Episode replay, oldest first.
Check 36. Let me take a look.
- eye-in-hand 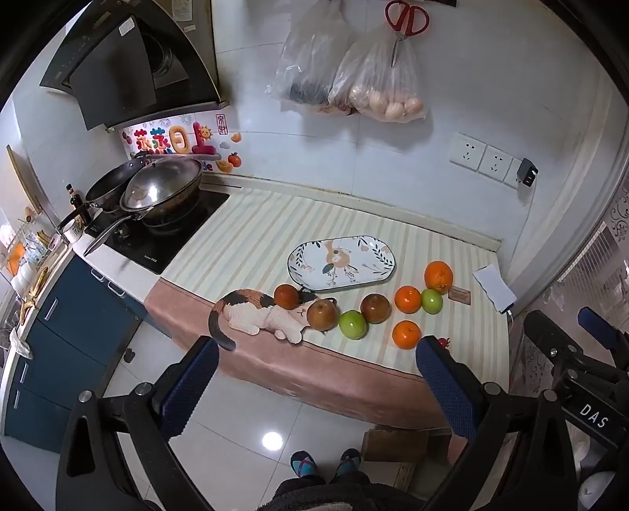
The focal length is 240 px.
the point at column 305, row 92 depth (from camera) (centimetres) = 43.9
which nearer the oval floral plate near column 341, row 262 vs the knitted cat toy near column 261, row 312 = knitted cat toy
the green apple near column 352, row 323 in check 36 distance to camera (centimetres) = 48.1
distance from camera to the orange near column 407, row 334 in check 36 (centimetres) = 46.3
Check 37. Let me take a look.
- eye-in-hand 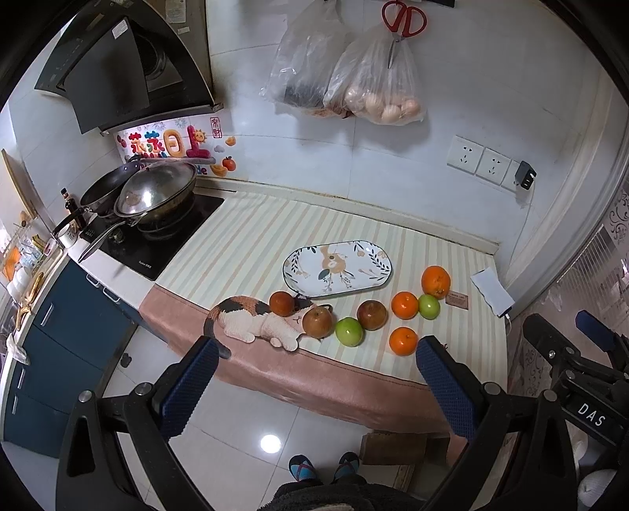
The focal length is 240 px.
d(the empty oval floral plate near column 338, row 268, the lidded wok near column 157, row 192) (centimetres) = 58.1
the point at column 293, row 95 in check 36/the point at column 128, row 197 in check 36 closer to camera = point at column 293, row 95 in check 36
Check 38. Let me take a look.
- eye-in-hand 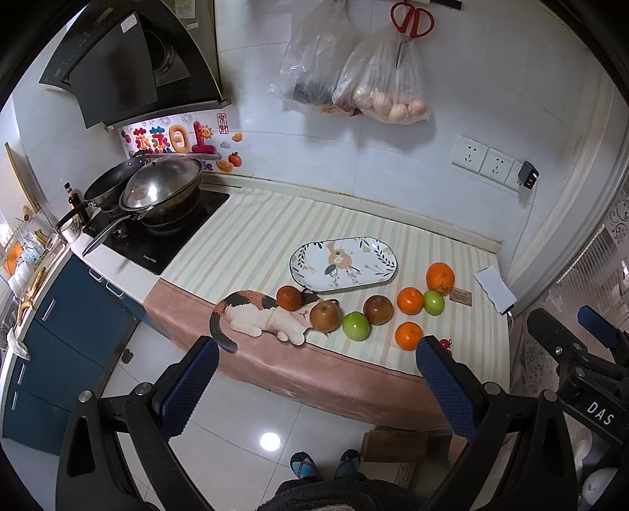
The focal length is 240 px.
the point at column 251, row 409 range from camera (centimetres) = 104.1
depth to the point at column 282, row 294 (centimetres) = 52.0
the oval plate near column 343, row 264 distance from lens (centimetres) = 62.8
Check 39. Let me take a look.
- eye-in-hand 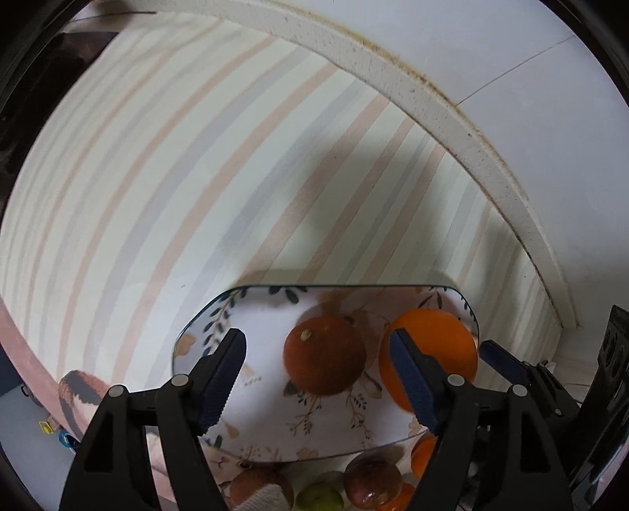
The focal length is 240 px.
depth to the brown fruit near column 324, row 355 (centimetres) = 13.3
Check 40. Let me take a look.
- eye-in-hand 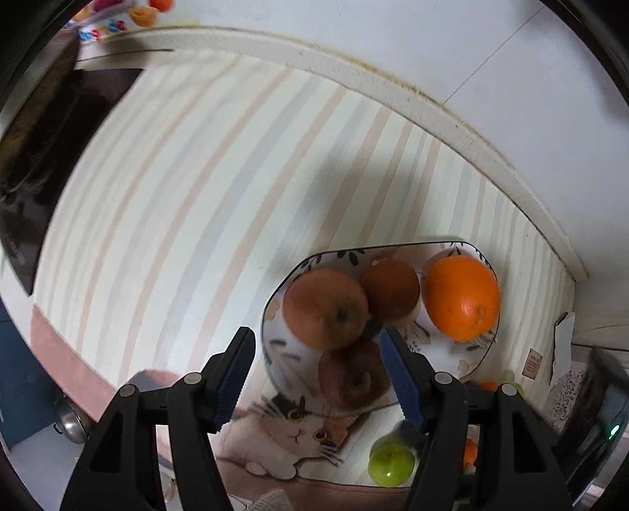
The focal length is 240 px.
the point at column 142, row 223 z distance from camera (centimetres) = 20.7
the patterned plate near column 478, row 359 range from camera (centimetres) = 22.9
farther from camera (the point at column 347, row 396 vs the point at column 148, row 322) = point at column 148, row 322
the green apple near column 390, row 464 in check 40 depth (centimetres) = 18.6
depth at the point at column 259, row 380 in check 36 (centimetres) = 55.5
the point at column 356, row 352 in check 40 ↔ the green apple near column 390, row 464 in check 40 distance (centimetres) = 15.3
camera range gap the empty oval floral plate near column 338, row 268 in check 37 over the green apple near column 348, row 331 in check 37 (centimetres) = 15.1
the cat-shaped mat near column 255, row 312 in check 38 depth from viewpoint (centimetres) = 54.0
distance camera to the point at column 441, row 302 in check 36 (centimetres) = 52.3
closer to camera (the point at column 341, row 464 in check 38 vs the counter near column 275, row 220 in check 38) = counter near column 275, row 220 in check 38
